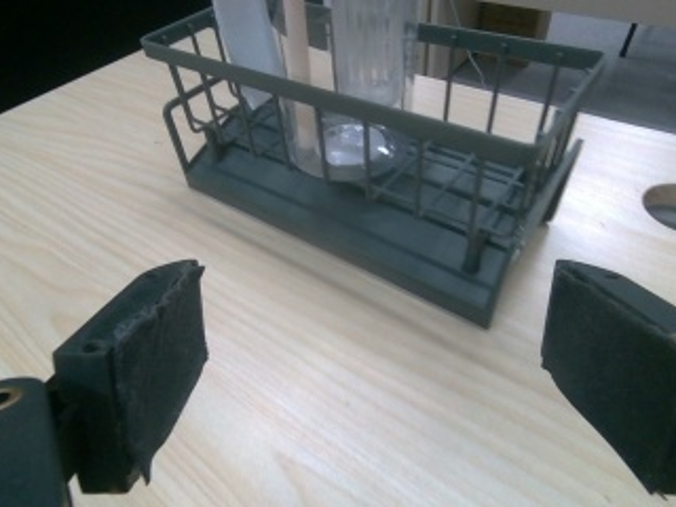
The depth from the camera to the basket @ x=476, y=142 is 17.1 cm.
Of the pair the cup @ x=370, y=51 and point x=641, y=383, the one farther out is the cup @ x=370, y=51.
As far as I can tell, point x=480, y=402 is 20.7 cm from the camera.
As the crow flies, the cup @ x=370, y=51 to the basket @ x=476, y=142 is 6.8 cm.
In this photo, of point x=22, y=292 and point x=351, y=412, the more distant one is point x=22, y=292.
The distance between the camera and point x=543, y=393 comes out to 20.7 cm.
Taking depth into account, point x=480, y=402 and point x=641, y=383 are 14.5 cm apart.
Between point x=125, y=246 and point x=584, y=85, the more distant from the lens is point x=125, y=246.
